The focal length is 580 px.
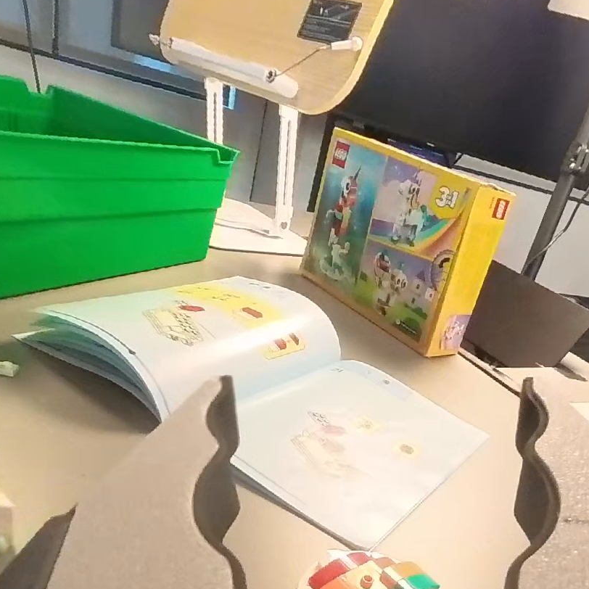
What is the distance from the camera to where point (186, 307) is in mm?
382

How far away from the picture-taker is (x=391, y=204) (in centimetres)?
52.4

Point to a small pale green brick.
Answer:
(3, 368)

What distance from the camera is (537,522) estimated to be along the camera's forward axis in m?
0.09

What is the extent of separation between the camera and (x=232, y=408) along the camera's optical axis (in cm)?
13.2

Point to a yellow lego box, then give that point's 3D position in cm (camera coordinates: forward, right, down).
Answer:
(406,239), at (50.8, 9.9, -3.9)

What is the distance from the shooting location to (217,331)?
14.30 inches

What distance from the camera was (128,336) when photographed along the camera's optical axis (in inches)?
13.00

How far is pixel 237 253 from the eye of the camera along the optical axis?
65.2cm
